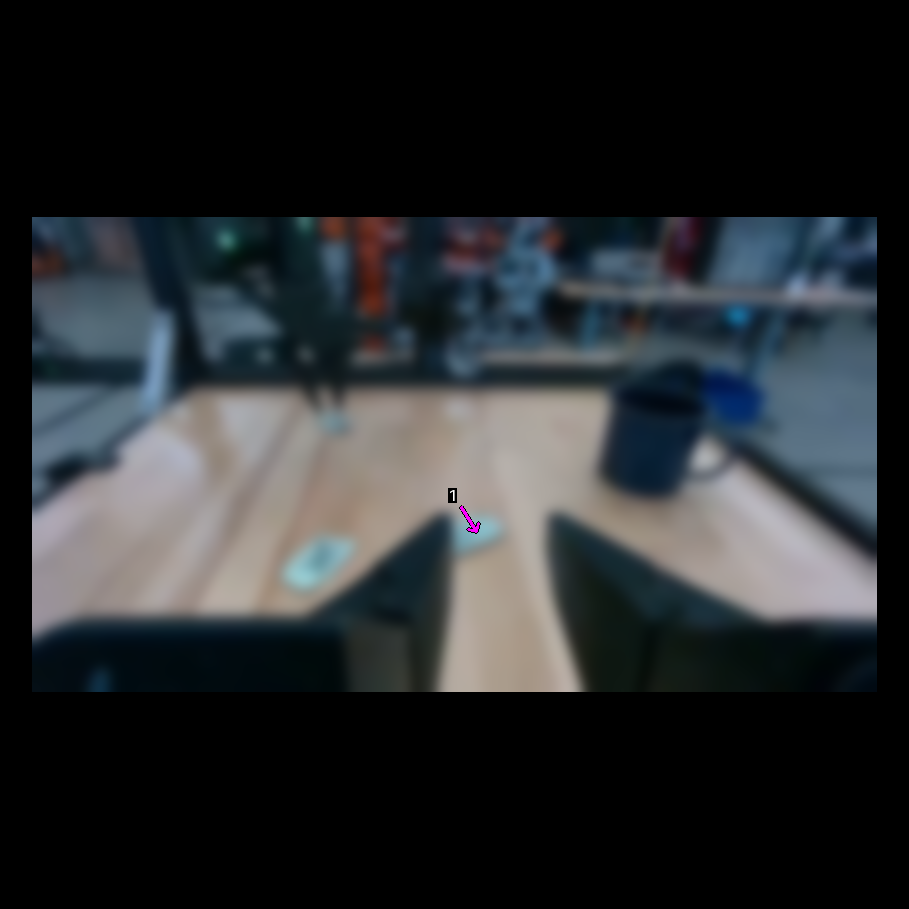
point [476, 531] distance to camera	368 mm
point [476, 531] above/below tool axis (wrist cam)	down by 134 mm
